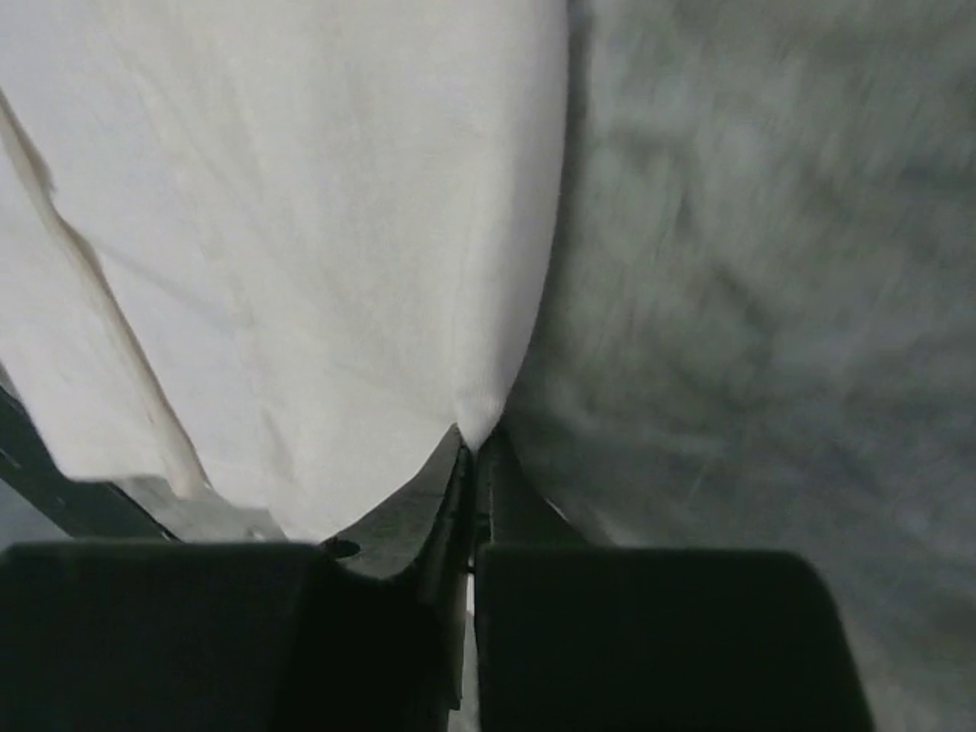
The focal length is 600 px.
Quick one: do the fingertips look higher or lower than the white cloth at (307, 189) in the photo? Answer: lower
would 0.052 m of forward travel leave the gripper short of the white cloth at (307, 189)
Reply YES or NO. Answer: NO
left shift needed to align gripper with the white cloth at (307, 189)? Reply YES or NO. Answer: YES
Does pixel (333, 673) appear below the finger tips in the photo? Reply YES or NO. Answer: YES
